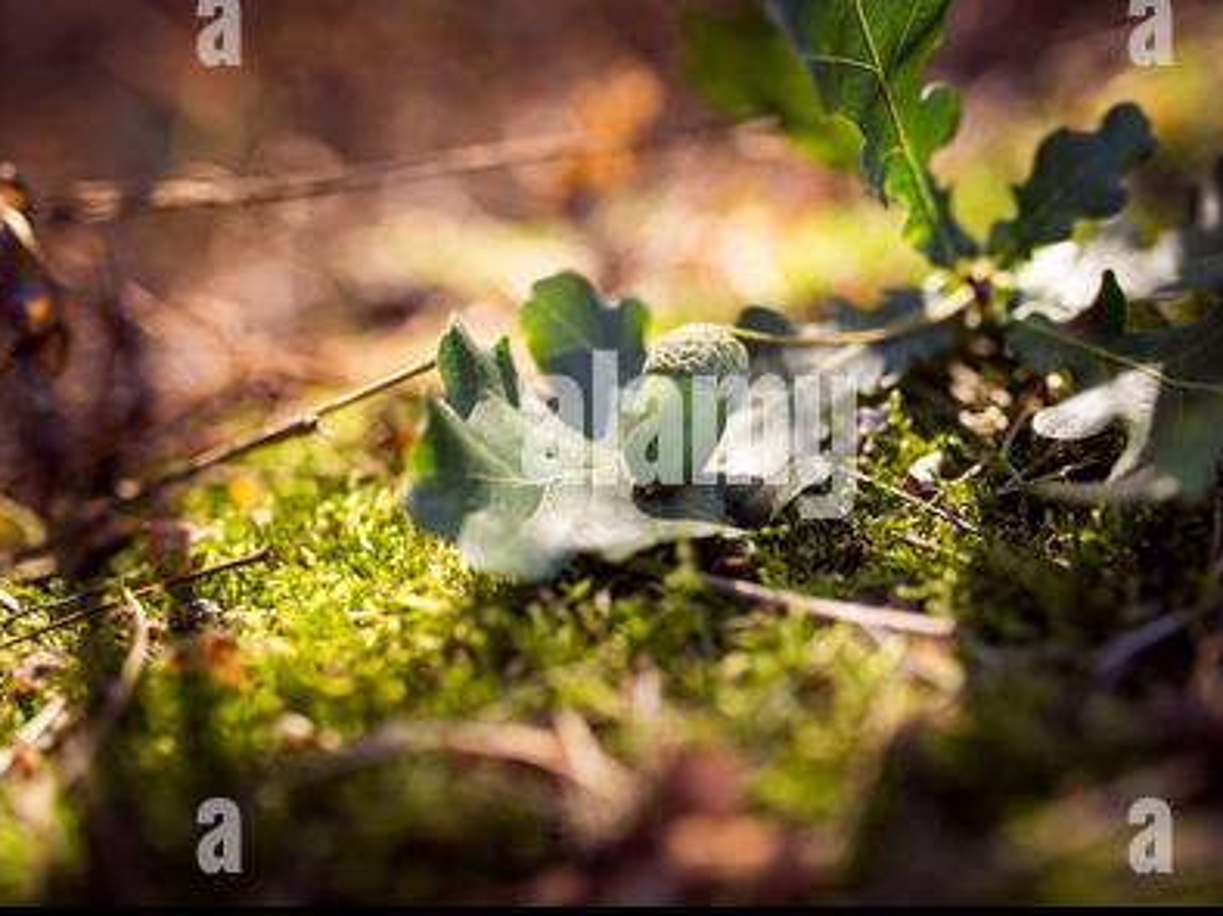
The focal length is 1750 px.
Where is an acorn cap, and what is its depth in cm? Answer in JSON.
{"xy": [699, 352], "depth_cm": 26.4}
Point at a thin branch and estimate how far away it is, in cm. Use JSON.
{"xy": [352, 178], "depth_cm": 39.4}
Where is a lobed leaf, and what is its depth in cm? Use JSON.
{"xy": [532, 479], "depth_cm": 25.1}
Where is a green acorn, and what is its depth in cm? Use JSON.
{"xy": [681, 402], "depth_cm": 26.1}
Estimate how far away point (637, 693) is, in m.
0.231
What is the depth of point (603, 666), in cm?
23.7
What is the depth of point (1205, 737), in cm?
20.7
